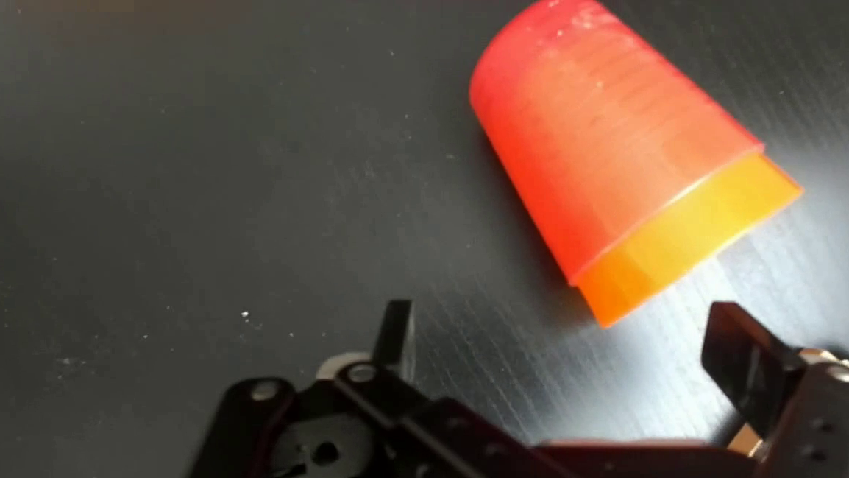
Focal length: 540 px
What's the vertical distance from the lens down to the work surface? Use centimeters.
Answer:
It's 22.9 cm up.
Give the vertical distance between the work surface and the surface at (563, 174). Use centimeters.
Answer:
It's 5.4 cm up.
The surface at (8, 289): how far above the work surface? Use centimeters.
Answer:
It's 0.0 cm up.
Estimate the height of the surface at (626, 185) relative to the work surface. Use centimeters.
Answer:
It's 6.7 cm up.
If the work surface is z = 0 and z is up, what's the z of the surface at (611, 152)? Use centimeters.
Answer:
It's 6.4 cm up.
